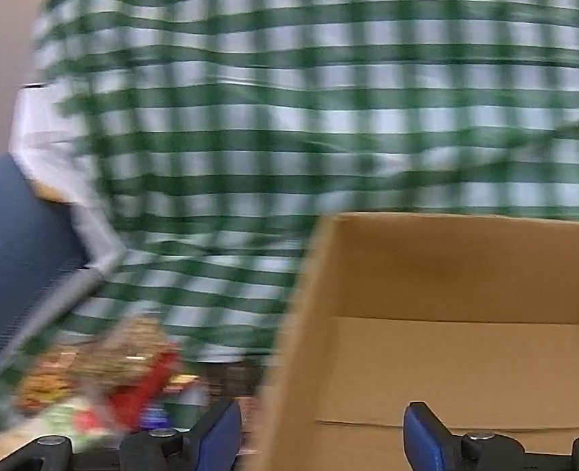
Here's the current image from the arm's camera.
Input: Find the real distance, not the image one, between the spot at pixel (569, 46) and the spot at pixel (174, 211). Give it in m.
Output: 0.573 metres
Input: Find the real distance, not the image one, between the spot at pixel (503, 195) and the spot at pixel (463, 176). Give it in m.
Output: 0.058 metres
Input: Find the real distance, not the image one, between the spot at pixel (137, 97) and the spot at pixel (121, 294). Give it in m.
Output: 0.255 metres
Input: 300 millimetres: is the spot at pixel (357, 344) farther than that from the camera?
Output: yes
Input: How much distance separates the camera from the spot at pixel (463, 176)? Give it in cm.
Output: 60.0 centimetres
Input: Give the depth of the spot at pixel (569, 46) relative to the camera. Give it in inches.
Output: 22.0 inches
